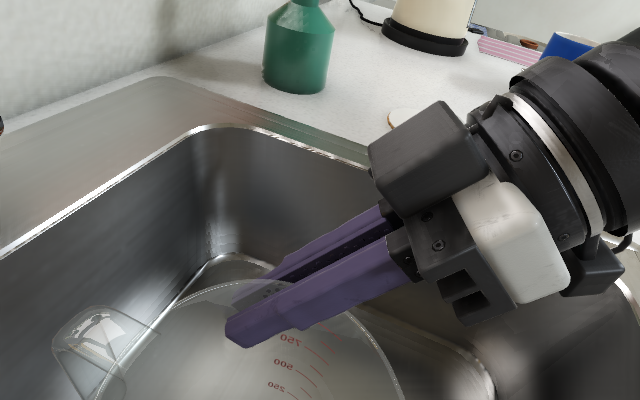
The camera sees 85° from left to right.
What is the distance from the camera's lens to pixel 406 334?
0.392 metres

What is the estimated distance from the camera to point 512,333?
13.59 inches

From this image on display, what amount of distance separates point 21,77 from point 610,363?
0.492m

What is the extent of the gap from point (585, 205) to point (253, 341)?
15.3 cm

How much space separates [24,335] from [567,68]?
30.7 cm

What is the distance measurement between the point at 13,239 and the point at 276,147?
20.7 cm

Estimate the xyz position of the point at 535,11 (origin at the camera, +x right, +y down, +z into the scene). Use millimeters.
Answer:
(1214, -1062, 1960)

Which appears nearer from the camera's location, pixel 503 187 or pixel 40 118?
pixel 503 187

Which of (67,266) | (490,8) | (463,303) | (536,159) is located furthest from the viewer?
(490,8)

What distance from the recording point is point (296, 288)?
0.164m

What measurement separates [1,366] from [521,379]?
0.405m

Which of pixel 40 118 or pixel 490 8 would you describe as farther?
pixel 490 8

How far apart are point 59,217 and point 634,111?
279mm

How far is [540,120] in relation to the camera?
0.111 meters

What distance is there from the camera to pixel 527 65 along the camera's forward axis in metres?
0.752

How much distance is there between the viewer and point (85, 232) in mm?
234

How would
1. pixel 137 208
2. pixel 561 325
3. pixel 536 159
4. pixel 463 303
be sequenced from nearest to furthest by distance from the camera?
1. pixel 536 159
2. pixel 463 303
3. pixel 137 208
4. pixel 561 325

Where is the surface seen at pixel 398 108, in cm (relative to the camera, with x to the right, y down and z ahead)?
(10.0, -11.7, 44.3)

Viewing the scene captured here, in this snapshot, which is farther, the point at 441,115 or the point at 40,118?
the point at 40,118

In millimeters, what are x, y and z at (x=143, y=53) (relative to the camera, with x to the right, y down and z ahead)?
(-194, -161, 382)

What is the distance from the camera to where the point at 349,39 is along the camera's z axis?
25.49 inches

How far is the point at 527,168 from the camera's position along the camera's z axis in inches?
4.32

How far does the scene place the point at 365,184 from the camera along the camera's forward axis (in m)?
0.327
